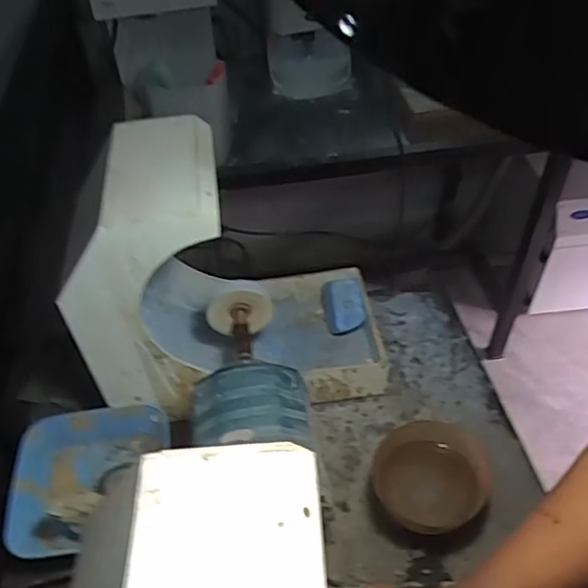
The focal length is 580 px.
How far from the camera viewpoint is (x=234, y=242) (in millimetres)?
1906

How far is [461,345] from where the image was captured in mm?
831

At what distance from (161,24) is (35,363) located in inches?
29.40

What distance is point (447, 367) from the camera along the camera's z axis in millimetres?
807

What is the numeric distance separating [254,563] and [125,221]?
32.7cm

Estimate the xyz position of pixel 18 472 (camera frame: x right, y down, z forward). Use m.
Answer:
(-0.330, 0.213, 0.671)

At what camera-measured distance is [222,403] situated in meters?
0.56

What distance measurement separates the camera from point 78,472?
27.90 inches

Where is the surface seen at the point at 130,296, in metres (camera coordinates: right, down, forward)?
(-0.171, 0.003, 0.594)

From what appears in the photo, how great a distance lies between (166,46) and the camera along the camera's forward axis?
1270 millimetres

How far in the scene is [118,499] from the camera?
378mm

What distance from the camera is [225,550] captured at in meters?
0.32

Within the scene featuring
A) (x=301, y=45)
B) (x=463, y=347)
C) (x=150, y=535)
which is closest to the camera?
(x=150, y=535)

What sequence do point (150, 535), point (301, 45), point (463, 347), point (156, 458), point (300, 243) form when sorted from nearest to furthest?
point (150, 535), point (156, 458), point (463, 347), point (301, 45), point (300, 243)

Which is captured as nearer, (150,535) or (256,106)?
(150,535)

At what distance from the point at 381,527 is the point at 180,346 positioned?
0.36 meters

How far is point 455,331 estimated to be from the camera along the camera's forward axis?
846 mm

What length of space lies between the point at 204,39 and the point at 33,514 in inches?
39.87

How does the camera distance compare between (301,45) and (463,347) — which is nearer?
(463,347)

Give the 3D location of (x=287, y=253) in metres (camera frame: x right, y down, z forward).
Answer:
(-0.024, -0.138, 1.981)

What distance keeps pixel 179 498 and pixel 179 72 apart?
1228 millimetres

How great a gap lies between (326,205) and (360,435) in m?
1.22

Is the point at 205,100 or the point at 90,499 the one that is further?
the point at 205,100
